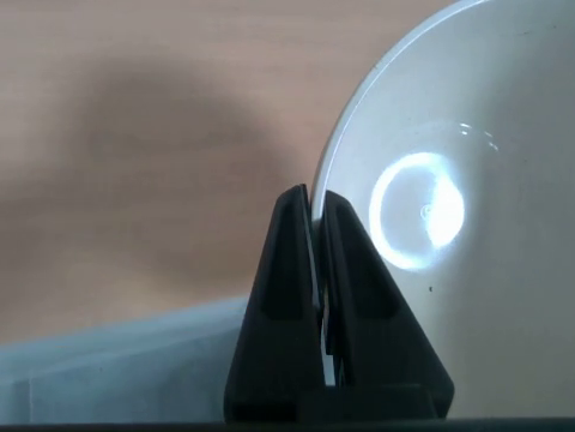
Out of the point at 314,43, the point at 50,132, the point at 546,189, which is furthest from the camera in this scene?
the point at 314,43

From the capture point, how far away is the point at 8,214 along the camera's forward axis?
23.5 centimetres

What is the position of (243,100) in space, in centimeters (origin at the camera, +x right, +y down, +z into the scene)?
(-3.5, -9.3, 31.5)

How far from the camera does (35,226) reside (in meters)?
0.238

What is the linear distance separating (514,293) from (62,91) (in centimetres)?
30.2

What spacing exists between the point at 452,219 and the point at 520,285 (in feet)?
0.145

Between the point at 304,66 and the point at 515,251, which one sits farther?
the point at 304,66

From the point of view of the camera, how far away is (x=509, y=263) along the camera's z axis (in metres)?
0.192

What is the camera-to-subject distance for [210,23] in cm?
32.5

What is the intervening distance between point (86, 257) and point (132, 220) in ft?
0.119

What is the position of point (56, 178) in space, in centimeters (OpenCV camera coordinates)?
(-14.9, -2.4, 25.1)

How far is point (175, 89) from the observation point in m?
0.297

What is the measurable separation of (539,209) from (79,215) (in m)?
0.262

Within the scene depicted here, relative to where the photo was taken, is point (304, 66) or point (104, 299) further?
point (304, 66)

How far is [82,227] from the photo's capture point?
24.7 cm

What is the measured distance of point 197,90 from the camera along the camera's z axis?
303mm

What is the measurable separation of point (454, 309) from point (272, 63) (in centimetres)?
24.5

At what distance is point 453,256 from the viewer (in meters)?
0.198

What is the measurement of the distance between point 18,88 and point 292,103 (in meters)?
0.197

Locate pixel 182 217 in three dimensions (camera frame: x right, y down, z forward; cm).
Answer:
(-7.3, 0.1, 27.1)

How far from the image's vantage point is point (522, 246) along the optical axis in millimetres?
191

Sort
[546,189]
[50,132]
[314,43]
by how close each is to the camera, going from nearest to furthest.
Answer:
[546,189], [50,132], [314,43]
